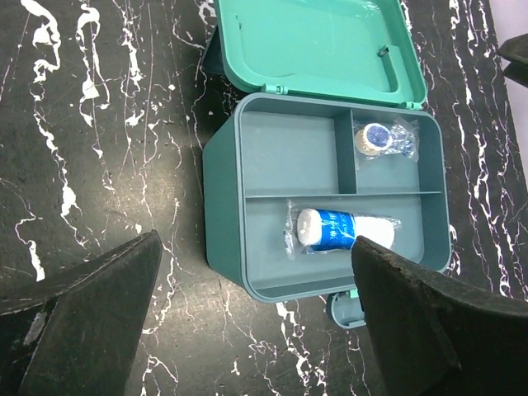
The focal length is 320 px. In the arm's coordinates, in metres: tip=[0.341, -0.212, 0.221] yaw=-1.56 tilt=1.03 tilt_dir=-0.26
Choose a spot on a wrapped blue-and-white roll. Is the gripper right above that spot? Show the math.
Wrapped blue-and-white roll: at (334, 228)
Going straight down, the gripper lands at: (175, 236)
Gap right in the picture ≈ 0.100 m
Gap up in the picture ≈ 0.007 m
Picture right, in the arm's axes = (cos(yaw), sin(yaw)) = (cos(-1.56), sin(-1.56)) = (0.011, -1.000)
Picture up, in the arm's axes = (-sin(yaw), cos(yaw)) = (1.000, 0.011)
Move = gap right × picture right + gap up × picture up = 0.100 × (0.011, -1.000) + 0.007 × (1.000, 0.011) = (0.008, -0.100) m
Goal = tip + move = (0.341, -0.212) + (0.008, -0.100) = (0.349, -0.312) m
Distance to move = √(0.008² + (-0.100)²) = 0.100 m
Lined up (within 0.02 m)? 0.100 ≥ 0.02, so no
